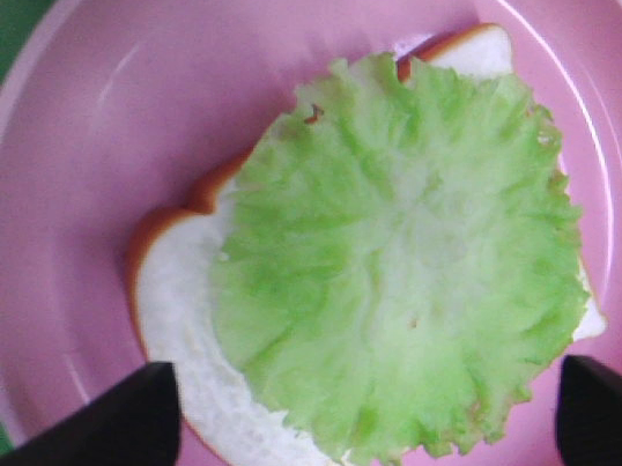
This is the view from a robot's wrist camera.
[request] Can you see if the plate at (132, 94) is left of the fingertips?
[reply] yes
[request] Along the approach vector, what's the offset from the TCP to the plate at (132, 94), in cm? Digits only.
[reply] 5.1
